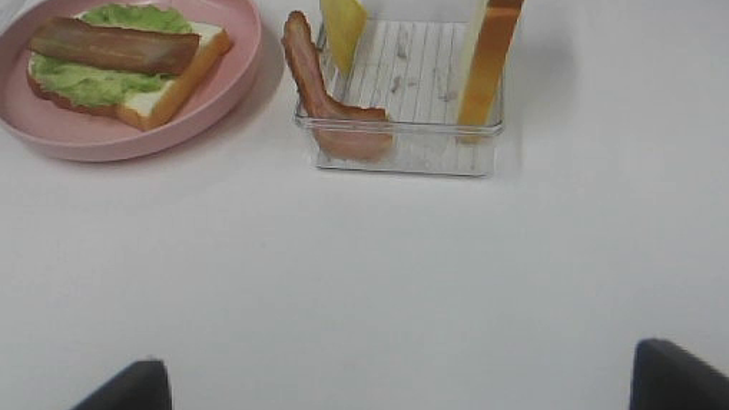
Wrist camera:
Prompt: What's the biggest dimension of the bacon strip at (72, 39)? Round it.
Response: approx. 12 cm

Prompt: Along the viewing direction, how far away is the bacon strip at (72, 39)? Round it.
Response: approx. 54 cm

